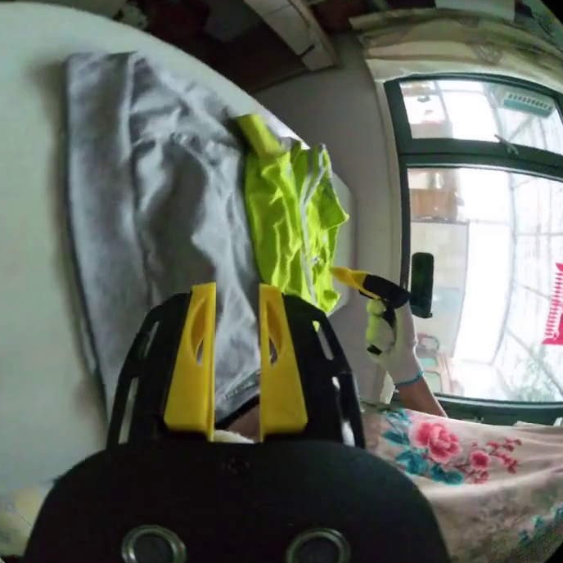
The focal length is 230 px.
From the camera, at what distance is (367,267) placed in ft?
3.207

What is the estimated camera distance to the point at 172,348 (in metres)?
0.078

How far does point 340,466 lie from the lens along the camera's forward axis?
45 millimetres

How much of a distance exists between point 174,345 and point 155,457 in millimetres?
45

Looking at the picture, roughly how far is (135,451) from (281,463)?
3.7 cm

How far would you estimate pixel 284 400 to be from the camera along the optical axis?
6.8 centimetres

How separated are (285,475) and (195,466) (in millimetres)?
21

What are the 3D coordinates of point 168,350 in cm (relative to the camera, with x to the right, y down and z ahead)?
(-4.2, 2.6, 7.7)

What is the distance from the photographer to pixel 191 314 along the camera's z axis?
94 mm

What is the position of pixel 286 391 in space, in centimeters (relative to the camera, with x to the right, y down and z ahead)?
(0.3, 3.6, 7.1)

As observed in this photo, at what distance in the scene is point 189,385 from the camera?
0.067 m

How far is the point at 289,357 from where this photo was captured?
0.271 ft

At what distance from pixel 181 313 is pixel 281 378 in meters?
0.053

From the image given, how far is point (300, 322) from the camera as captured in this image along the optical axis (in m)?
0.099
